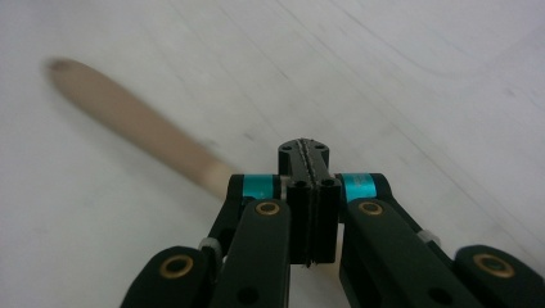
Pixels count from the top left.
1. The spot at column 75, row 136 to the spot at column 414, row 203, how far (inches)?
The Euclidean distance from the spot at column 75, row 136 to the spot at column 414, row 203 measures 7.1 inches.
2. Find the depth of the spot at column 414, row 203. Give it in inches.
The photo places the spot at column 414, row 203 at a depth of 4.7 inches.
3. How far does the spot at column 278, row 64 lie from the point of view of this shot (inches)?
Measured from the camera, the spot at column 278, row 64 is 6.3 inches away.
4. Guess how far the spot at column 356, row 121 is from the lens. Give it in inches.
The spot at column 356, row 121 has a depth from the camera of 5.5 inches.
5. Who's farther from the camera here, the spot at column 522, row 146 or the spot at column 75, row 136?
Seen from the camera, of the spot at column 522, row 146 and the spot at column 75, row 136 the further one is the spot at column 75, row 136.
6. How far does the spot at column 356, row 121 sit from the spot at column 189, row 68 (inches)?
A string stretched from the spot at column 189, row 68 to the spot at column 356, row 121 would measure 4.0 inches.
